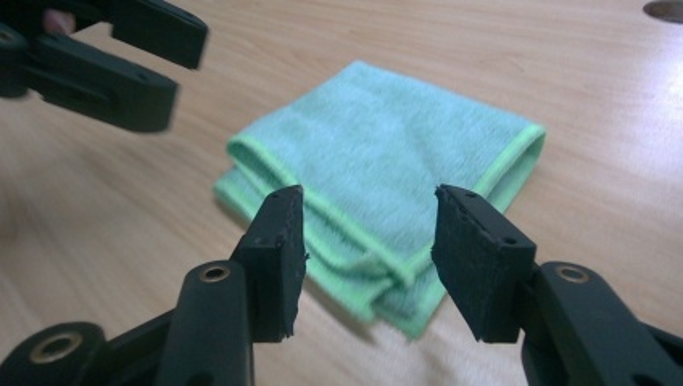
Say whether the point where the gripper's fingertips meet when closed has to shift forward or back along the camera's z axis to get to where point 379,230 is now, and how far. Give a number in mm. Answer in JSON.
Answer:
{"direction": "forward", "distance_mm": 30}

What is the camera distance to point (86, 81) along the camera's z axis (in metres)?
0.115

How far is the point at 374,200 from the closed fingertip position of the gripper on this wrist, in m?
0.046

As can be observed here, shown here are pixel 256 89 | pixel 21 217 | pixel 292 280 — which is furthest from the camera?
pixel 256 89

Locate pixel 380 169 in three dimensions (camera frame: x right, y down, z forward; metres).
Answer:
(0.019, -0.011, 0.170)

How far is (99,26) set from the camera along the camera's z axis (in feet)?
1.389

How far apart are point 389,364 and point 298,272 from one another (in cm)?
6.9

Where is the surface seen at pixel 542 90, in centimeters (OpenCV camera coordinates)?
(13.0, -6.6, 22.5)

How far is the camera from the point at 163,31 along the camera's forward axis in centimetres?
15.9

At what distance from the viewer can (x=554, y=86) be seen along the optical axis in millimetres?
227

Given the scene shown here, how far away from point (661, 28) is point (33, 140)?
479mm

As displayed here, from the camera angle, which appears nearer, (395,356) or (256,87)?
(395,356)

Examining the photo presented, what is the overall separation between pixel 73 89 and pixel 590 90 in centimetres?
26.8

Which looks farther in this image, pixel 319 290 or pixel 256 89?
pixel 256 89

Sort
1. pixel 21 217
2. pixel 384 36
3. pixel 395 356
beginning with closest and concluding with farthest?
pixel 395 356, pixel 21 217, pixel 384 36

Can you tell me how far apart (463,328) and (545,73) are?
0.195 metres

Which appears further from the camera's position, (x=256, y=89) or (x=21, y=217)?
(x=256, y=89)

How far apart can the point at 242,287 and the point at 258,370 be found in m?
0.089

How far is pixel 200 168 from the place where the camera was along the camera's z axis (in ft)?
0.716

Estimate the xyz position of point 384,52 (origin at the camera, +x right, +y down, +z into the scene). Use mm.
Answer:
(35, -115, 286)

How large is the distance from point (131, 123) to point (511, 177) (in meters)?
0.165

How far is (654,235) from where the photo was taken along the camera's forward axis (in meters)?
0.148

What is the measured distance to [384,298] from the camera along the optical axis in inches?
5.47

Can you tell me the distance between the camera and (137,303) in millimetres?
159

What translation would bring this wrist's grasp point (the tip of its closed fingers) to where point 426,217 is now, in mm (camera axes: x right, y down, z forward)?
(27, 4, 34)

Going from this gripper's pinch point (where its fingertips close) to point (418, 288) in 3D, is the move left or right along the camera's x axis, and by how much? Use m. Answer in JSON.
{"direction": "right", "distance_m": 0.021}

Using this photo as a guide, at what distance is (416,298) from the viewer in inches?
5.37
